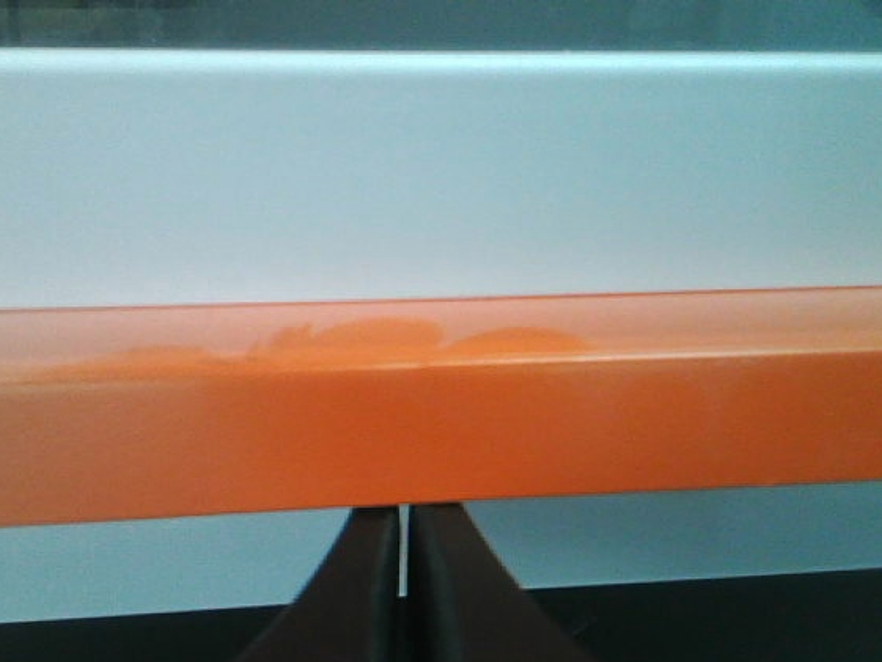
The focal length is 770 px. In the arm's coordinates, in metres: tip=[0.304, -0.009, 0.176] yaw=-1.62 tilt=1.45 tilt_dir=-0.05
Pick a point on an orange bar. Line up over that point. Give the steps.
Orange bar: at (63, 415)
Going straight down, the gripper lands at: (404, 535)
Offset right in the picture ≈ -0.046 m
Offset up in the picture ≈ -0.006 m, after correcting for the viewing angle (in raw pixels, the point is above the landing spot)
Picture right, in the arm's axes = (cos(yaw), sin(yaw)) = (cos(-1.62), sin(-1.62)) = (-0.049, -0.999)
Picture up, in the arm's axes = (-sin(yaw), cos(yaw)) = (0.999, -0.049)
Move = offset right × picture right + offset up × picture up = -0.046 × (-0.049, -0.999) + (-0.006) × (0.999, -0.049) = (-0.004, 0.046) m
Target = tip + move = (0.304, -0.009) + (-0.004, 0.046) = (0.300, 0.037) m
Length of the move = √((-0.004)² + 0.046²) = 0.046 m
Lined up before moving (within 0.02 m)? 0.046 ≥ 0.02, so no
